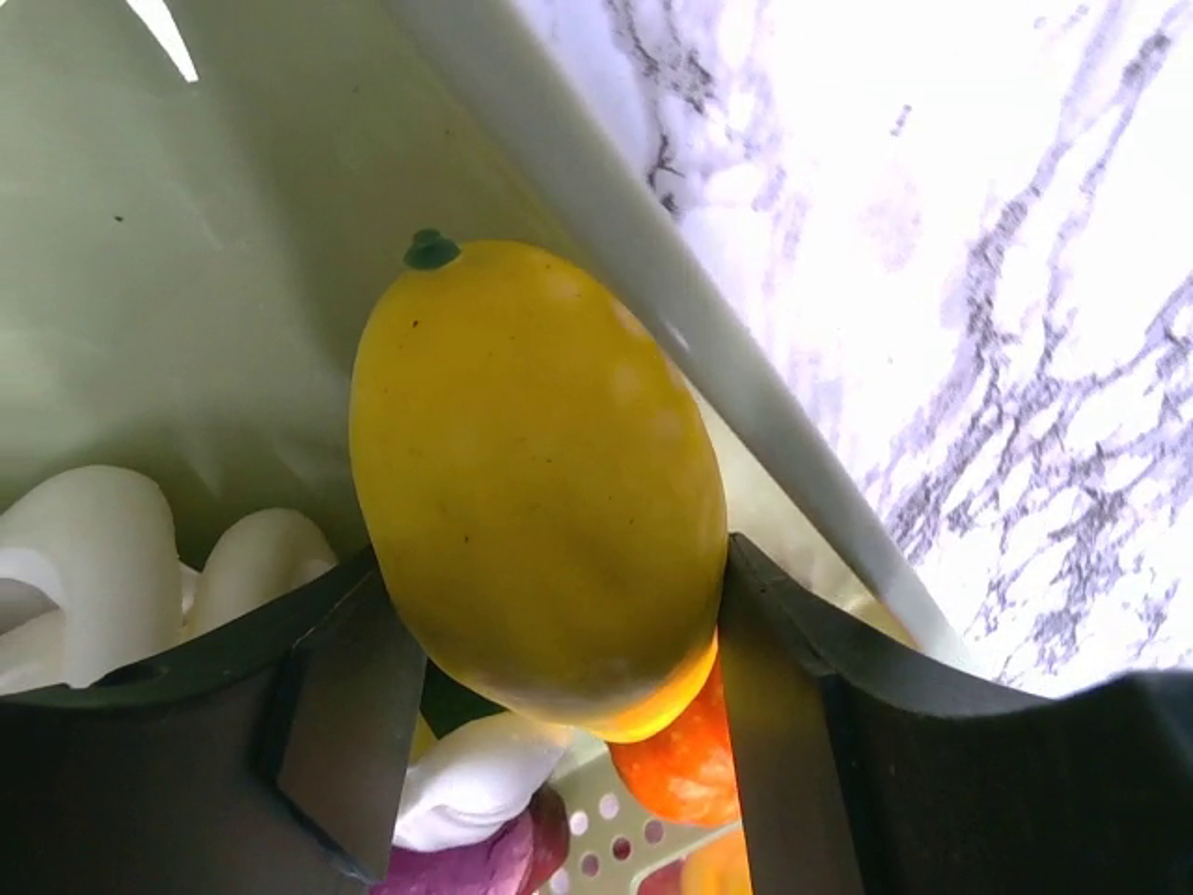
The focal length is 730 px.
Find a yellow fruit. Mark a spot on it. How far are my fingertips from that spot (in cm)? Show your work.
Where the fingertips would meet: pixel (570, 548), depth ≈ 14.9 cm
Yellow fruit: pixel (535, 474), depth ≈ 9.7 cm
Ahead = object depth − fingertip depth = 9.7 − 14.9 = -5.2 cm
Right of the fingertips ≈ -0.2 cm
Down from the fingertips ≈ -1.6 cm
Total distance = √(ahead² + right² + down²) = √((-5.2)² + (-0.2)² + (-1.6)²) = 5.4 cm
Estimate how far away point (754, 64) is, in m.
0.125
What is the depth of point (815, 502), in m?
0.218
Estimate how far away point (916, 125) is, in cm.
14.1
